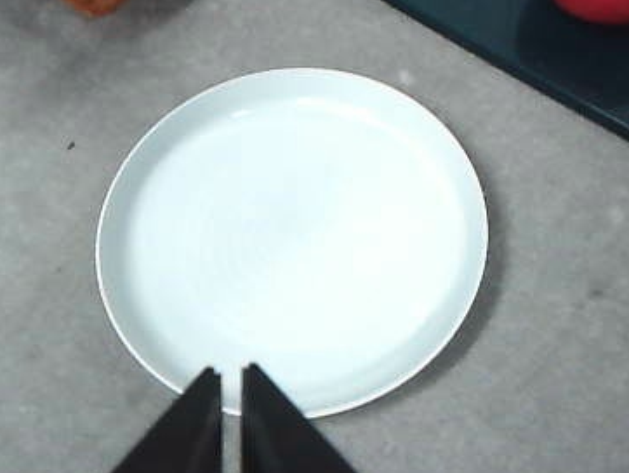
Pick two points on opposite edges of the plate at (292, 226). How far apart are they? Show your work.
Actual span ≈ 18.4 cm
Opposite edges: (98, 234), (485, 250)
Apparent span = √((485 - 98)² + (250 - 234)²) = 387 px
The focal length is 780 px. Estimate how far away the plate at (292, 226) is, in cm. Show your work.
Distance from the camera = focal length · actual span / apparent span = 780 · 18.4 / 387 = 37.1 cm
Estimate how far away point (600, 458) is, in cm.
31.5
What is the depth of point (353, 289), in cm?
36.6
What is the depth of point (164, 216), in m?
0.40
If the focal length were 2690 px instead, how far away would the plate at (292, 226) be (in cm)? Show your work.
Distance from the camera = focal length · actual span / apparent span = 2690 · 18.4 / 387 = 127.9 cm
